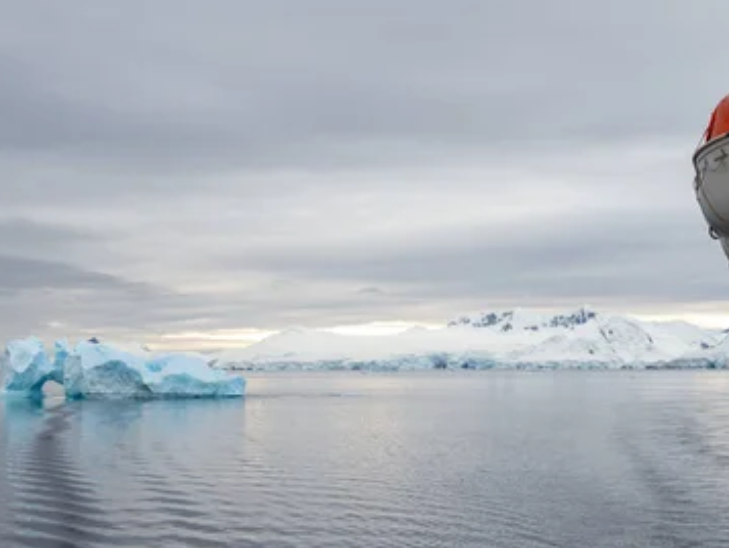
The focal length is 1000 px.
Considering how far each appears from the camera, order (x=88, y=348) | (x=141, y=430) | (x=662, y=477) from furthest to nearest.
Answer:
(x=88, y=348)
(x=141, y=430)
(x=662, y=477)

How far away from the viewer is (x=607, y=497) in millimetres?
24137

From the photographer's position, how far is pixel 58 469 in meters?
28.9

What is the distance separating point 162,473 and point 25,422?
25061mm

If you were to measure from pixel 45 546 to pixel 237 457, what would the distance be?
1574cm

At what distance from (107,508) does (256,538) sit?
4.72 metres

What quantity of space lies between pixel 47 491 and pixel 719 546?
1527 centimetres

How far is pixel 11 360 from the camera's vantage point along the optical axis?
210 ft

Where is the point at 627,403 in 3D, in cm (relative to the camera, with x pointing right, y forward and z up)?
(1888, 7340, -930)

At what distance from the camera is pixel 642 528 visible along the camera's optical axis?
20036 mm

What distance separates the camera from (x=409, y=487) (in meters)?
25.7

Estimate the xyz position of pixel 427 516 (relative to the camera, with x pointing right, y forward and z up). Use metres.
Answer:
(1.31, 21.26, -5.07)

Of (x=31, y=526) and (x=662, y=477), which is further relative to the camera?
(x=662, y=477)

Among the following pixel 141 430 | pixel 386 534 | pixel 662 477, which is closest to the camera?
pixel 386 534

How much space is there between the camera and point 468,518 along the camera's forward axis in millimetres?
20996

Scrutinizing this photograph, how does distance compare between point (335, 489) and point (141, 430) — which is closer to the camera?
point (335, 489)

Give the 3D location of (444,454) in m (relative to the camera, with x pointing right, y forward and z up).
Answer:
(2.70, 34.65, -6.18)

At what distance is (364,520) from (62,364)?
175ft

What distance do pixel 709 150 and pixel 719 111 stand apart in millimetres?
791

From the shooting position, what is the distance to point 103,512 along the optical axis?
2080 centimetres

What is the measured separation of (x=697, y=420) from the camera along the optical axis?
5319 centimetres

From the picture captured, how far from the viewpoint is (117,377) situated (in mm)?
67767

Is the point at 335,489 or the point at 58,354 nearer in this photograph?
the point at 335,489
